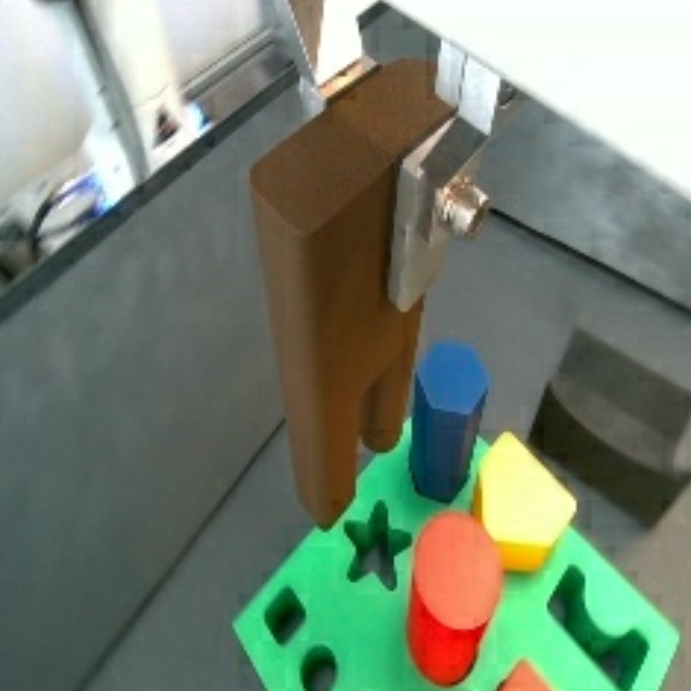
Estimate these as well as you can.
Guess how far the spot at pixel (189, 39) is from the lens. 1.012 m.
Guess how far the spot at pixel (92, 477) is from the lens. 0.386 m.
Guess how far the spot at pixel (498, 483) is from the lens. 0.334 m.
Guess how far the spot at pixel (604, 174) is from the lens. 0.564 m.
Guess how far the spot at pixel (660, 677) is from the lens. 0.313 m.
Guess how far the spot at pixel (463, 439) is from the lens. 0.327 m.
